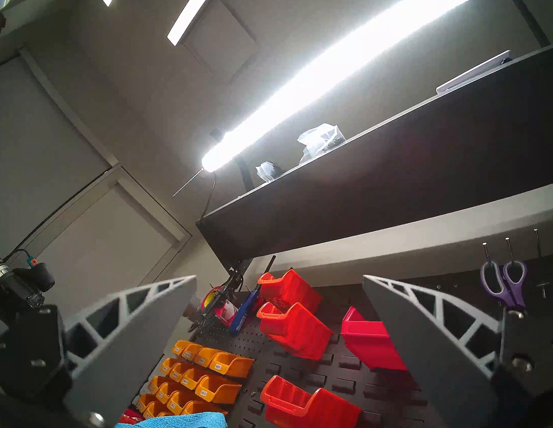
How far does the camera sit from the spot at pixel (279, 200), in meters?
0.824 m
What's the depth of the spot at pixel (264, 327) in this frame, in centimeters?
54.0 cm
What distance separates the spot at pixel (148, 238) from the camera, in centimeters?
245.4 cm
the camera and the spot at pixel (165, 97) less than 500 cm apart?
yes
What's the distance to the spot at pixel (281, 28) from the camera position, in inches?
60.9 in
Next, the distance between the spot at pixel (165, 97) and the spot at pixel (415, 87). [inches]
88.3 in
